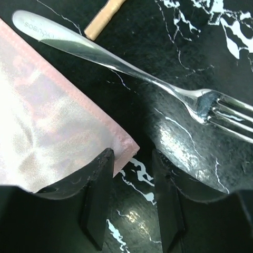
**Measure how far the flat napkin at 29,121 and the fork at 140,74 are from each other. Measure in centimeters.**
8.7 centimeters

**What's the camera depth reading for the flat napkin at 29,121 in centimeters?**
15.1 centimeters

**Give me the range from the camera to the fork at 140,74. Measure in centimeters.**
14.6 centimeters

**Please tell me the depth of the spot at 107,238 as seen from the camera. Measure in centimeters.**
16.1 centimeters

